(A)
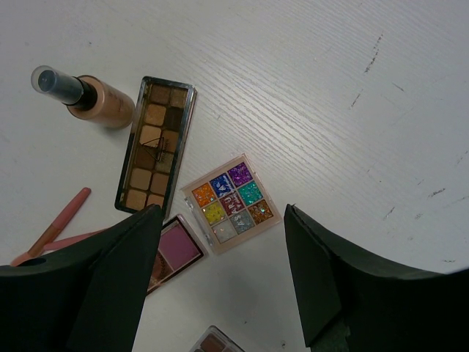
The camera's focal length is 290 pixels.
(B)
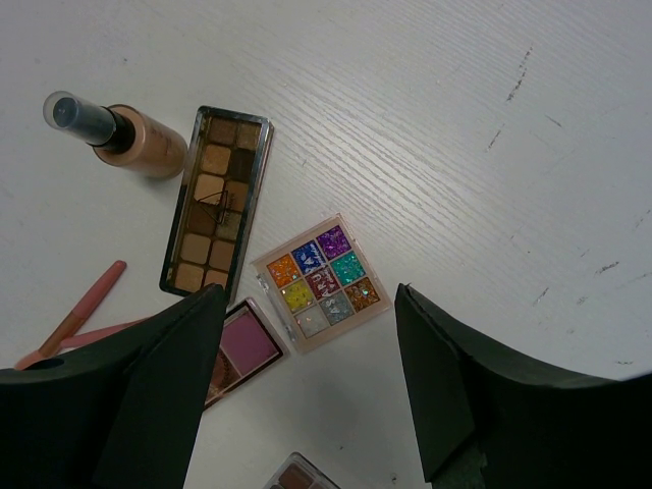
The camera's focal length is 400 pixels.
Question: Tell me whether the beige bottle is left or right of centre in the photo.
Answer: Left.

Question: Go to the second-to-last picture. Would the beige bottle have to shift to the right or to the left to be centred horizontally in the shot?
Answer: Right.

